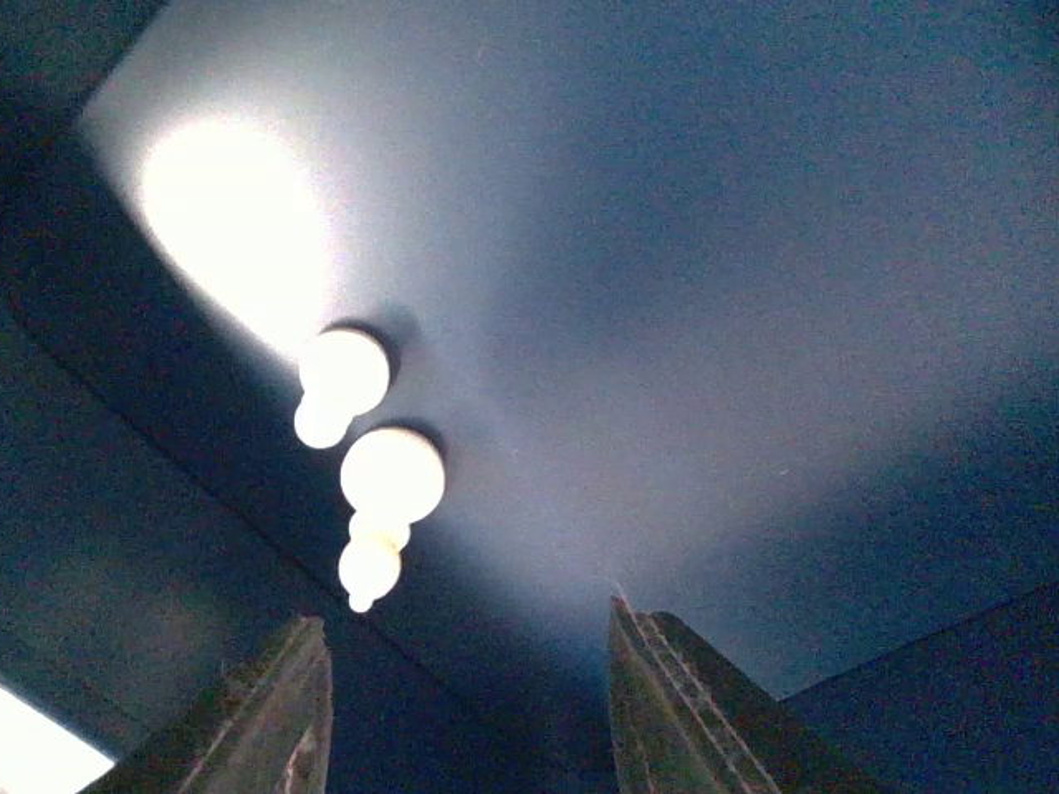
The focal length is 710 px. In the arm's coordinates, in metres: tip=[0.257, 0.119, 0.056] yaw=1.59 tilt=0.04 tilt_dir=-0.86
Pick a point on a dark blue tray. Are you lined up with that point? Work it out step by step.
Dark blue tray: at (790, 248)
Going straight down, the gripper lands at: (493, 460)
Offset right in the picture ~ 0.049 m
Offset up in the picture ~ 0.042 m
Picture right, in the arm's axes = (cos(yaw), sin(yaw)) = (cos(1.59), sin(1.59)) = (-0.019, 1.000)
Picture up, in the arm's axes = (-sin(yaw), cos(yaw)) = (-1.000, -0.019)
Move = offset right * picture right + offset up * picture up = 0.049 * (-0.019, 1.000) + 0.042 * (-1.000, -0.019) = (-0.043, 0.048) m
New position = tip + move = (0.257, 0.119) + (-0.043, 0.048) = (0.214, 0.167) m
Distance to move = sqrt((-0.043)**2 + 0.048**2) = 0.064 m
Lined up (within 0.02 m)? 0.064 >= 0.02, so no
